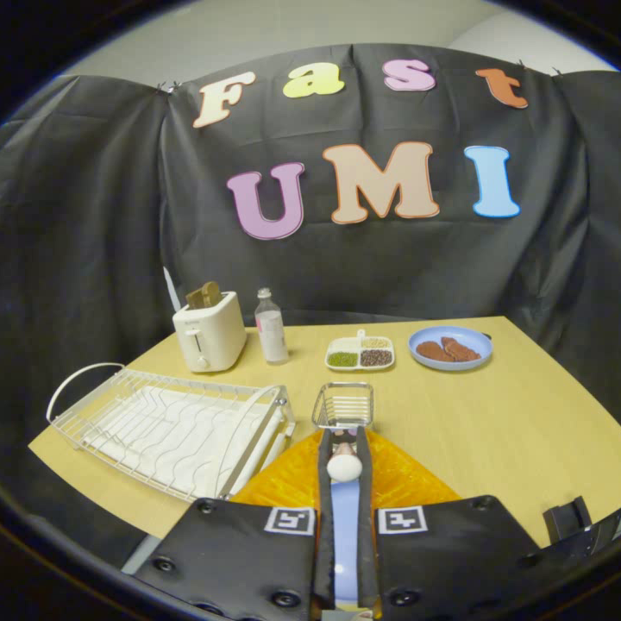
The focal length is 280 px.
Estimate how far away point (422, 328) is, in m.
0.769
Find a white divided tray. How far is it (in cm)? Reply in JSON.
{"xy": [352, 343], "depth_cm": 70.1}
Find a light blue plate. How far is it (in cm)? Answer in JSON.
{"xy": [463, 335], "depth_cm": 66.6}
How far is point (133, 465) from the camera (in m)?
0.301
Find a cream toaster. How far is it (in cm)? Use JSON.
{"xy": [210, 330], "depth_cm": 58.4}
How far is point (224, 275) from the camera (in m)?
0.991
